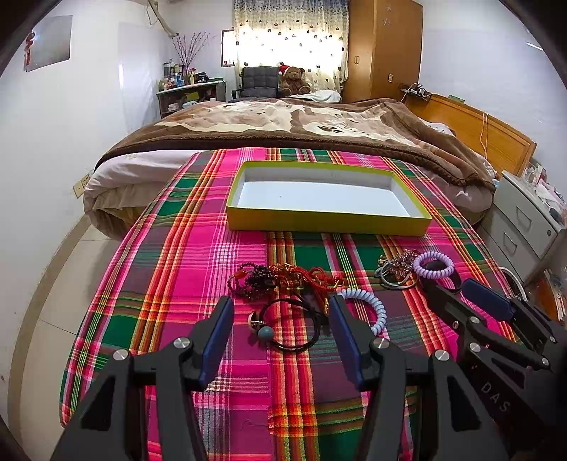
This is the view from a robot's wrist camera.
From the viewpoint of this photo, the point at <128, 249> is 23.1 cm away.
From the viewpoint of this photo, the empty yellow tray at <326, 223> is 25.6 cm away.
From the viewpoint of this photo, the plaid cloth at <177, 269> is 21.8 cm away.
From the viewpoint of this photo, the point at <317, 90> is 213.7 cm away.
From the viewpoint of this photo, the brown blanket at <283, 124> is 90.1 cm away.
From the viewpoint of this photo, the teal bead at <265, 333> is 16.3 cm away.
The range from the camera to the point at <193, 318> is 17.8 cm.
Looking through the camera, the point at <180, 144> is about 58.7 cm away.
